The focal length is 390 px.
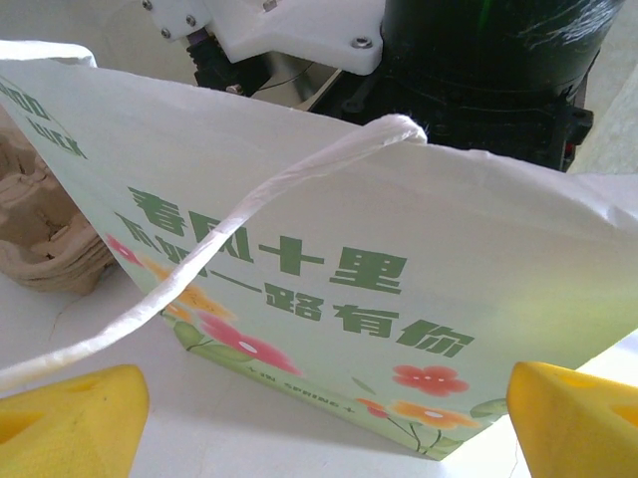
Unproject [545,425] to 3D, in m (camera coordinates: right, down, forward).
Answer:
(0.046, 0.038, 0.079)

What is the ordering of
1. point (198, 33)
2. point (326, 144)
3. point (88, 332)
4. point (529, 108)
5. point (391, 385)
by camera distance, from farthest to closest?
point (88, 332), point (391, 385), point (198, 33), point (529, 108), point (326, 144)

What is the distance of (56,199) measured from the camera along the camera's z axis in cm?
34.8

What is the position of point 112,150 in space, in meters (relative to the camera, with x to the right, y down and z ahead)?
(-0.060, -0.025, 0.113)

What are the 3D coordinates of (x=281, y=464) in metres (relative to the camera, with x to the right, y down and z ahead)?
(-0.026, 0.153, 0.263)

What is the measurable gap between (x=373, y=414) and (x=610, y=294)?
0.583ft

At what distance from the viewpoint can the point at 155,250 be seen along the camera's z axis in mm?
166

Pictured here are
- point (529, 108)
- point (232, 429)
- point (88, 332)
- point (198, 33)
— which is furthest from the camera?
point (88, 332)

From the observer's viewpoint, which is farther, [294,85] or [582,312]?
[294,85]

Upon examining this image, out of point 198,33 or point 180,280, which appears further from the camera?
point 198,33

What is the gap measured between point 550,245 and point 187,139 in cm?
8.2

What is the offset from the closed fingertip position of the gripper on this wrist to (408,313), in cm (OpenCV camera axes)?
(2.5, -1.3, 2.3)

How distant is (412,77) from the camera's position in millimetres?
106

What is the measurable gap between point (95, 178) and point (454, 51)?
0.394ft

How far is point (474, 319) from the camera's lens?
0.106 meters

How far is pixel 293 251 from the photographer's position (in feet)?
0.369

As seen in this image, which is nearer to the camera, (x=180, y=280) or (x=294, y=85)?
(x=180, y=280)

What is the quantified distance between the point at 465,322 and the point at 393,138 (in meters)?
0.063

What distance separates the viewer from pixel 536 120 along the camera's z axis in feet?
0.327

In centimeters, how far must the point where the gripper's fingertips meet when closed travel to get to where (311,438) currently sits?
20.8

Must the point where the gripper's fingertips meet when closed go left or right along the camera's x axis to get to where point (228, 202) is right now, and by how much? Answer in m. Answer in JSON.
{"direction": "left", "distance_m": 0.025}

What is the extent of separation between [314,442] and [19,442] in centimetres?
24.2

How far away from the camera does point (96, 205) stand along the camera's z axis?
156 millimetres

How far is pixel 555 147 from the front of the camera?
0.312 ft

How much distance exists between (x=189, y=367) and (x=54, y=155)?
8.32 inches

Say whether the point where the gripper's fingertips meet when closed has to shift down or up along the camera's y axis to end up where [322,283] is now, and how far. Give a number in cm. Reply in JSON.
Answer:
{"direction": "up", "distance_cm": 2.1}

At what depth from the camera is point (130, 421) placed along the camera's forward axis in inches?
3.44
